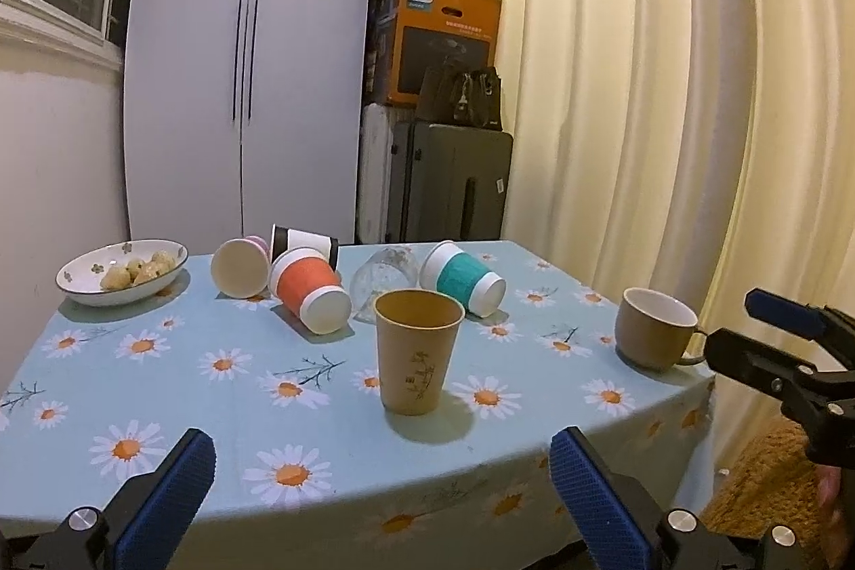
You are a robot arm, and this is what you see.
Splitting the photo down the middle, which half would be wrong to throw away if the beige mug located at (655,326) is needed, left or right?

Right

Reading this photo left to right like a line of text, which comes first, the brown cup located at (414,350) or the beige mug?

The brown cup

